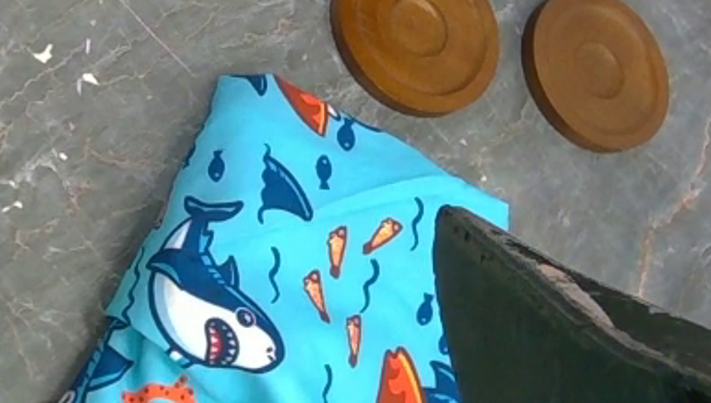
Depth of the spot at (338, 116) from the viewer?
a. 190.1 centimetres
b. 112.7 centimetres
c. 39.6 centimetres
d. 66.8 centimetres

c

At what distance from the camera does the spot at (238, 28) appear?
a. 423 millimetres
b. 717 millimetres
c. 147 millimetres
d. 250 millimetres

a

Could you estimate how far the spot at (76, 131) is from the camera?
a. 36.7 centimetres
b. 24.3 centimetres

a

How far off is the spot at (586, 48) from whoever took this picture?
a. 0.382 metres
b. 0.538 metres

b

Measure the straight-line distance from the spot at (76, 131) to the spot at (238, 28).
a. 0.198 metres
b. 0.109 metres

b

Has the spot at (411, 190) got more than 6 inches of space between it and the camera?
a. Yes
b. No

a

